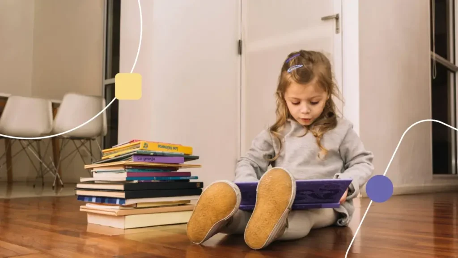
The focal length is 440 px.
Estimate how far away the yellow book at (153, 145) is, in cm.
145.9
